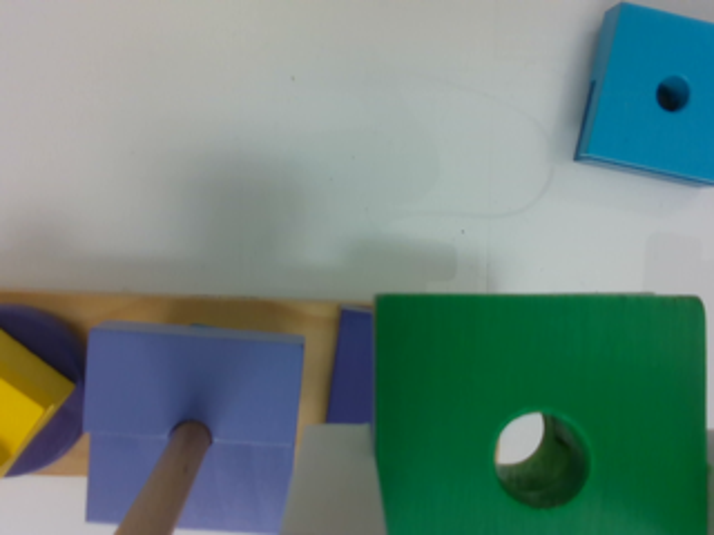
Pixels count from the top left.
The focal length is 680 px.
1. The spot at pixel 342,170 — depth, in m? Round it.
0.34m
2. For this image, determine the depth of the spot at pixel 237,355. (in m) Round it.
0.25m
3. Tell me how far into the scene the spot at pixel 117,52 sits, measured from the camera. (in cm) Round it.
33cm
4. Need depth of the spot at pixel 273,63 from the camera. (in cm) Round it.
33cm
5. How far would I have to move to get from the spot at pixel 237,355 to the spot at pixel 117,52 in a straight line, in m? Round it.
0.17m
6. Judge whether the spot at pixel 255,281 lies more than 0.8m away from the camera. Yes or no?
no
